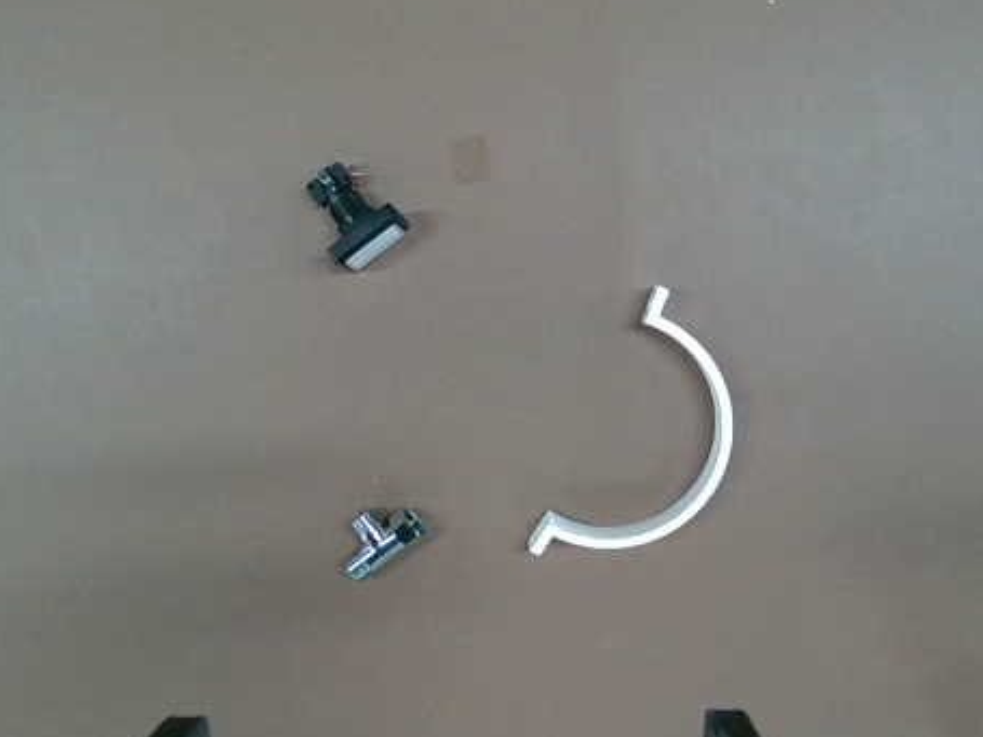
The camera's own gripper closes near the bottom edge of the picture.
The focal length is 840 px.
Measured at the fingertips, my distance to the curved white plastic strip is 40 centimetres.
